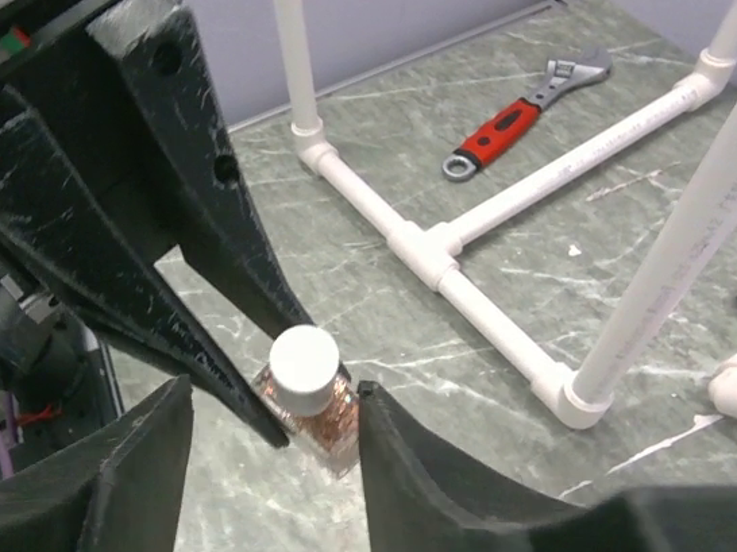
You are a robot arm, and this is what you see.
Input: If depth keying removed only the more distant of the white cap at 305,351 and the red-handled wrench at 571,74, would the red-handled wrench at 571,74 disappear from the picture?
Output: yes
Input: Suppose a gust pushed the white cap at 305,351 leftward in the camera's view. Would that bring it nearer to the red-handled wrench at 571,74 side to side?
Output: no
Input: If you cut the photo vertically between the white cap at 305,351 and the red-handled wrench at 571,74, would the red-handled wrench at 571,74 be on the right-hand piece?
Output: yes
Input: Treating the picture as a map oriented with north at the top, which is further south: the red-handled wrench at 571,74 or the white cap at 305,351?
Output: the white cap
Input: Reading the picture downward from its upper edge, which comes last, the red-handled wrench at 571,74 or the white cap at 305,351?
Output: the white cap
Input: If this were one lens of a stereo pair, which would show the smaller disparity between left and right images: the white cap at 305,351 or the red-handled wrench at 571,74?
Output: the red-handled wrench
